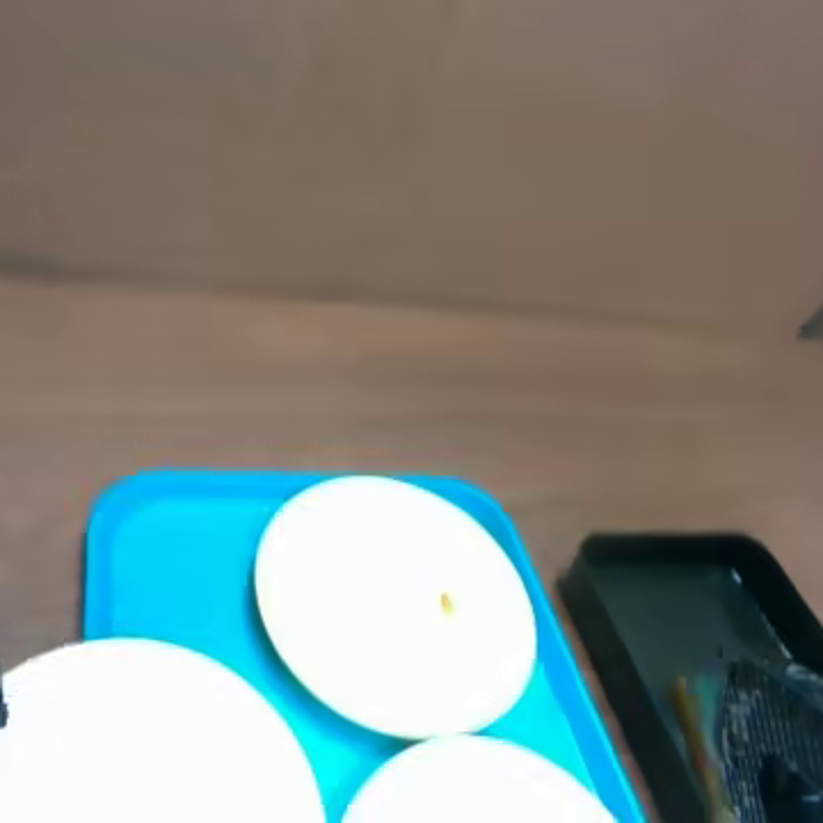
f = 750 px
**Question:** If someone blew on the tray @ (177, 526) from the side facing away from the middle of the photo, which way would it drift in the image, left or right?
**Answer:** Right.

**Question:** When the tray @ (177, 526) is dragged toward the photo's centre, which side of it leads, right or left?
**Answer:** Right.

